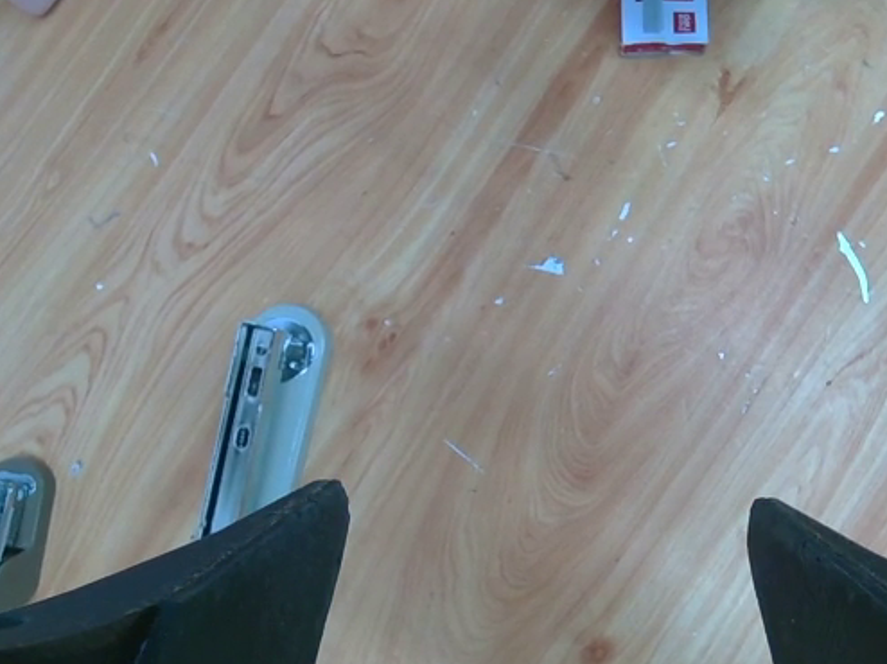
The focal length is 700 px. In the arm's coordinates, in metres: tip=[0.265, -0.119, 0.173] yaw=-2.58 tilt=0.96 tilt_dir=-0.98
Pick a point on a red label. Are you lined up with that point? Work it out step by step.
Red label: pixel (685, 20)
Spot straight below the gripper: (562, 489)
Offset right in the image ≈ 0.051 m
Offset up in the image ≈ 0.210 m
Image right, in the arm's axes = (cos(yaw), sin(yaw)) = (cos(-2.58), sin(-2.58)) = (-0.846, -0.533)
Image up, in the arm's axes = (-sin(yaw), cos(yaw)) = (0.533, -0.846)
Move = offset right × image right + offset up × image up = 0.051 × (-0.846, -0.533) + 0.210 × (0.533, -0.846) = (0.069, -0.205) m
Target = tip + move = (0.265, -0.119) + (0.069, -0.205) = (0.334, -0.324) m
Length of the move = √(0.069² + (-0.205)²) = 0.216 m
Lined up (within 0.02 m)? 0.216 ≥ 0.02, so no
